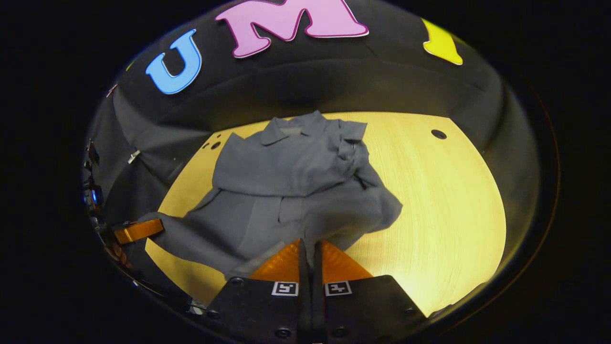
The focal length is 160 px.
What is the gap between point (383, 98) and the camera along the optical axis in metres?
0.404

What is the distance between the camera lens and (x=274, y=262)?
0.098 metres

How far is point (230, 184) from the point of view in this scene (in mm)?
346

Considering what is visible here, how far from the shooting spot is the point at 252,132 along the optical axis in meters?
0.561

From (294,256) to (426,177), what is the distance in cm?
34.4

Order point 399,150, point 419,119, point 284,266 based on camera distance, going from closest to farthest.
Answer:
point 284,266 < point 399,150 < point 419,119

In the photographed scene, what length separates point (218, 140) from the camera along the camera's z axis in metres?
0.639

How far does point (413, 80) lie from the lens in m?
0.289

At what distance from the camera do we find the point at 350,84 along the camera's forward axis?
0.375 meters

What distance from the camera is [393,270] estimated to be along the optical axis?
0.586ft

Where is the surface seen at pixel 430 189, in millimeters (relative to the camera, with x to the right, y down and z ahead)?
(276, 33, 255)

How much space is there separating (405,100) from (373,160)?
312 mm

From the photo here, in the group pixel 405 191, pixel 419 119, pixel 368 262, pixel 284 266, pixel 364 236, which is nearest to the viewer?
pixel 284 266

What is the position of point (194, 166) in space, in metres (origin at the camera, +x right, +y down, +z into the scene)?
(-0.515, -0.050, 0.563)

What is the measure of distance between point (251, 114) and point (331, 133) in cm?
35.9

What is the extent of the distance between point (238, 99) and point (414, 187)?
2.073 ft

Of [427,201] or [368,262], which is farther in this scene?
[427,201]

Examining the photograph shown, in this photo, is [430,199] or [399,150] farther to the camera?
[399,150]

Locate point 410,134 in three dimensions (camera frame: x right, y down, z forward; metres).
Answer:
(0.324, -0.148, 0.377)

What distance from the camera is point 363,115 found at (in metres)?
0.479

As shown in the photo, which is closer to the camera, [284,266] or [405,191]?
[284,266]

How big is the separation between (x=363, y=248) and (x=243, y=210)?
10.21 inches

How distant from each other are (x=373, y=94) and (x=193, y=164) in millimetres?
809
